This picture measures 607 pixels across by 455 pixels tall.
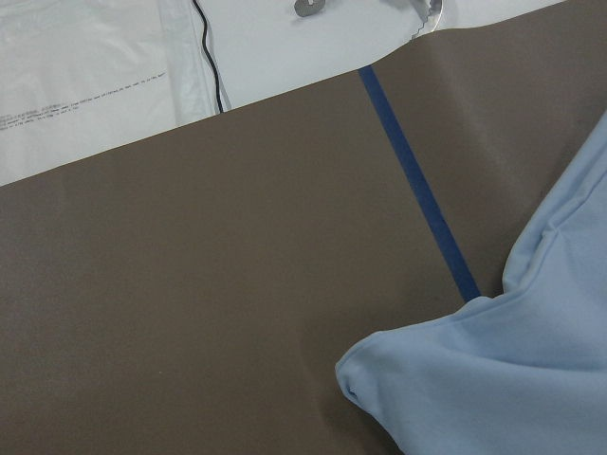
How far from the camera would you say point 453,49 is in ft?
1.03

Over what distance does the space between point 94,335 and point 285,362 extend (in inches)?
4.79

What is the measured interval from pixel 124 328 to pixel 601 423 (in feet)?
0.87

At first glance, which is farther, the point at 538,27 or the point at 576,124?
the point at 538,27

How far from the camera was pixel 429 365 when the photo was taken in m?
0.24

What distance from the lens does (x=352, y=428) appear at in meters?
0.23

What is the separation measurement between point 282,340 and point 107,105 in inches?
14.14

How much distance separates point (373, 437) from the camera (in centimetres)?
22.8

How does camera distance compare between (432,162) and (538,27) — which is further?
(538,27)

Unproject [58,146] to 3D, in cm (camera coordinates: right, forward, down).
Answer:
(-26.0, 46.6, -8.9)

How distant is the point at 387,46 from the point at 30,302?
0.39m

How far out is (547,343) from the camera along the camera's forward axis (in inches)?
9.18

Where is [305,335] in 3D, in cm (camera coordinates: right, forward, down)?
(0.1, 25.4, 6.0)

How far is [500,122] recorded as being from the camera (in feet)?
0.94

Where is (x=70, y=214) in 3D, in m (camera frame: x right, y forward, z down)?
(-0.163, 0.309, -0.011)

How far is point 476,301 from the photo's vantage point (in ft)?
0.80

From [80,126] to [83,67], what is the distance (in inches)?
3.21

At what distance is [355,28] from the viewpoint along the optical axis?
469mm

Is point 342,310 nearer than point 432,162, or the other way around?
point 342,310

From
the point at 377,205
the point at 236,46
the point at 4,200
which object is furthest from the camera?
the point at 236,46

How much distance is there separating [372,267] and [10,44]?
54.3 cm

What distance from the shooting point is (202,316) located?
0.27 metres

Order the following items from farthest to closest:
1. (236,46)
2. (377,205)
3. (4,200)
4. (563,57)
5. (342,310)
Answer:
(236,46) → (4,200) → (563,57) → (377,205) → (342,310)
